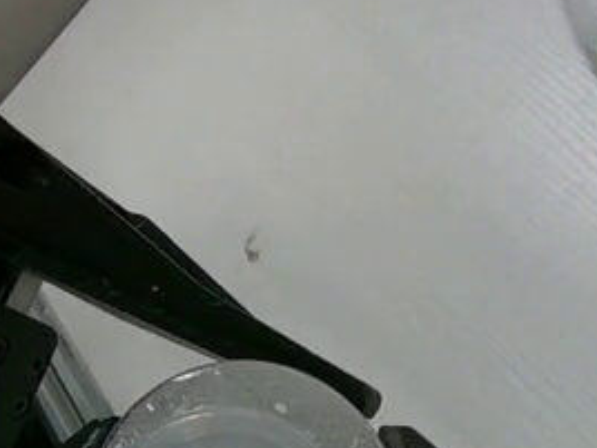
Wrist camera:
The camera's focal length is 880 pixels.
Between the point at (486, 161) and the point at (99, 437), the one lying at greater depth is the point at (486, 161).
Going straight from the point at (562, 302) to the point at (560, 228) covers 4 cm.
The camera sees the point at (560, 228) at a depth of 46 cm.
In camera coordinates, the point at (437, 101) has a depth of 53 cm.
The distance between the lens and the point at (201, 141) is 60 cm.
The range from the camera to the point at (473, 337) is 46 cm.
